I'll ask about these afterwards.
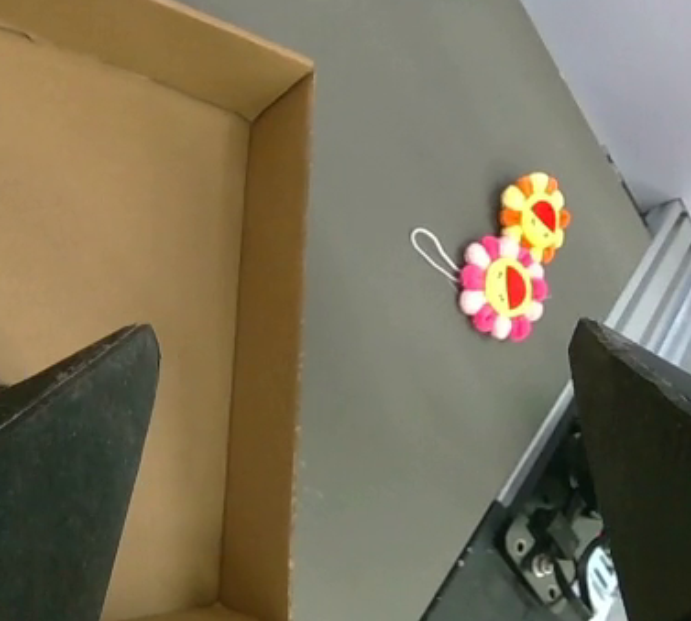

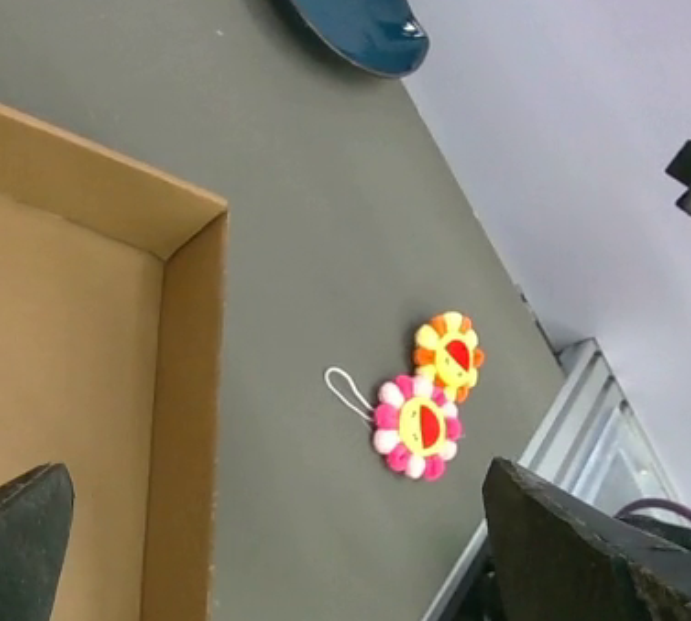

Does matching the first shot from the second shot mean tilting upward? no
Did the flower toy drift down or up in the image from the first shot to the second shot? down
